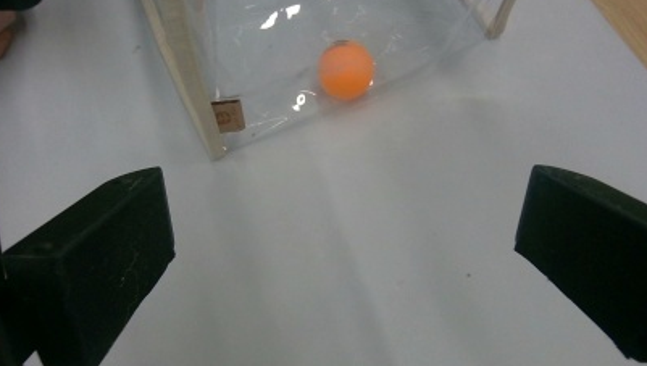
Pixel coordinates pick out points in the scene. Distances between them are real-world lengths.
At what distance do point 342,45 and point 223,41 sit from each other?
0.100 m

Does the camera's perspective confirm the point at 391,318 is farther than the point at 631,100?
No

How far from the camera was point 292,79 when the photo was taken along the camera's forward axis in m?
0.277

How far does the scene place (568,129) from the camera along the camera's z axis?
0.864 ft

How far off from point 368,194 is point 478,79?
0.420ft

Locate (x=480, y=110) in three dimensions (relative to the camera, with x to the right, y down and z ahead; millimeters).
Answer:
(119, -55, 268)

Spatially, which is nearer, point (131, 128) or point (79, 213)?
point (79, 213)

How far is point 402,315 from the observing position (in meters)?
0.229

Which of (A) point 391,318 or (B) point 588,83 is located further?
(B) point 588,83

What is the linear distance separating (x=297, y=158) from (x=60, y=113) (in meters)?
0.191

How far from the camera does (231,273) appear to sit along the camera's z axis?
0.237m

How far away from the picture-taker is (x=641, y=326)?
0.209ft

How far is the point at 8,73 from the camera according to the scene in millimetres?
281

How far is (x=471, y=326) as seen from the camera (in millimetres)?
227

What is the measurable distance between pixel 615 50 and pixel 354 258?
26.7cm

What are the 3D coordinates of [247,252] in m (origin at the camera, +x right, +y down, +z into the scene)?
(-0.052, 0.048, 0.241)

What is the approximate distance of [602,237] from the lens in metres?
0.069

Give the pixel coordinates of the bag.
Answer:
[178,71]

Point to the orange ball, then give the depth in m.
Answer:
(346, 70), 0.258 m
